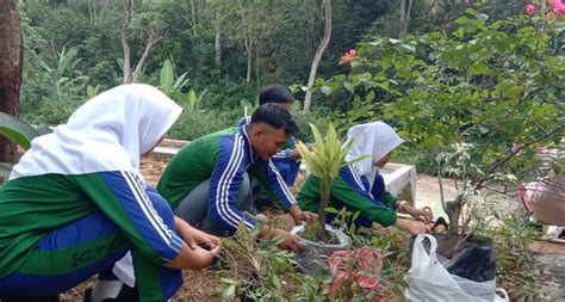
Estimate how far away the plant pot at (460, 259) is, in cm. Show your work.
Opposite edges: (437, 257), (495, 257)
True span ≈ 24.4 cm
Apparent span = 495 − 437 = 58 px
Focal length ≈ 570 px
Depth = focal length × true span / apparent span = 570 × 24.4 / 58 = 239.8 cm
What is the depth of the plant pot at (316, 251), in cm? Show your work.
Opposite edges: (294, 236), (348, 236)
True span ≈ 22.8 cm
Apparent span = 348 − 294 = 54 px
Depth = focal length × true span / apparent span = 570 × 22.8 / 54 = 240.7 cm
